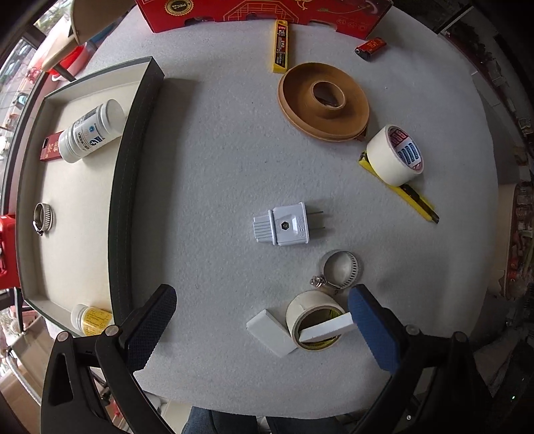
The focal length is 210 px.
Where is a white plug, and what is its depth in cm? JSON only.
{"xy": [284, 225], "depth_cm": 15.5}
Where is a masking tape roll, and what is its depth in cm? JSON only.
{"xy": [395, 159], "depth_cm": 13.1}
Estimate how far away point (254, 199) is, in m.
0.167
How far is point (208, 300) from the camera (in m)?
0.169
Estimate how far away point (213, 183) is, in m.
0.164
